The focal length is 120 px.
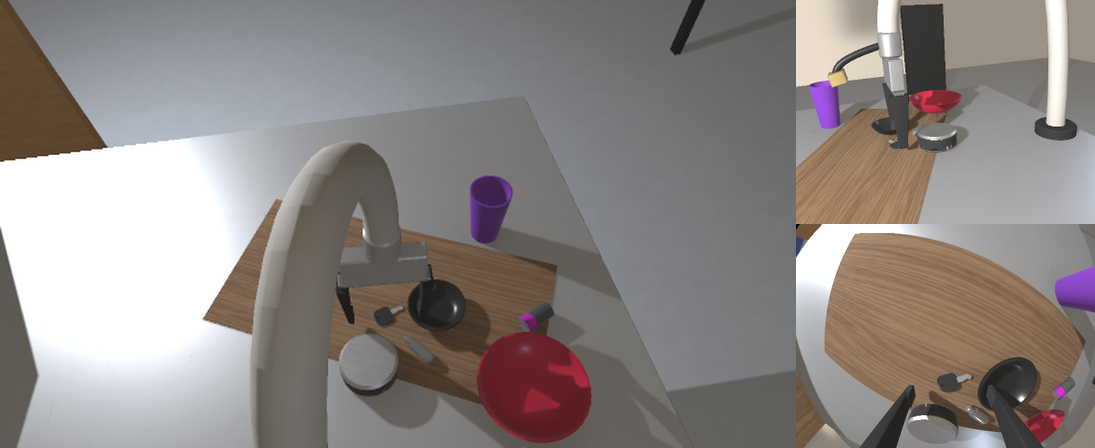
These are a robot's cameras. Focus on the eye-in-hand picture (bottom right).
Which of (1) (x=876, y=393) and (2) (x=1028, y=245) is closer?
(2) (x=1028, y=245)

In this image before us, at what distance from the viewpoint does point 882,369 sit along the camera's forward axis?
0.542 feet

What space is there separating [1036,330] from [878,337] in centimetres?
22.7

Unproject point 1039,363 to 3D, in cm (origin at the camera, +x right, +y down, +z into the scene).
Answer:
(14.8, 4.2, 14.4)

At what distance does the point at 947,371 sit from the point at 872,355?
0.394 feet

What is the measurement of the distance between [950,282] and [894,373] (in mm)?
150

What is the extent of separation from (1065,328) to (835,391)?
531 millimetres

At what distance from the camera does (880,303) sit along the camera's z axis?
0.146m

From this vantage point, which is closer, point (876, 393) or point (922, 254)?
point (922, 254)

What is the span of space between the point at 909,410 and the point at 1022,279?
0.275 metres

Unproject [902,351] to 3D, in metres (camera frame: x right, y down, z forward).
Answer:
(-0.059, 0.021, 0.156)

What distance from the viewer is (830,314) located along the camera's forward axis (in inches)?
6.18

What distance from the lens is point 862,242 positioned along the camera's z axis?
12.8 cm

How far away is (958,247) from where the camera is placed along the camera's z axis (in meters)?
0.124

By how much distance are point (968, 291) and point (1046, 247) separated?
0.556 feet

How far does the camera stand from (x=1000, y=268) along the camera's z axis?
0.125 metres

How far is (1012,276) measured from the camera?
12.5cm

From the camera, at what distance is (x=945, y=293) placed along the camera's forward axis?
0.452 feet

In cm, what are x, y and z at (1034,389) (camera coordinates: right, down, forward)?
(15.5, 9.4, 15.3)

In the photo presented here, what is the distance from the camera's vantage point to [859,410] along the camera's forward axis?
0.201 m
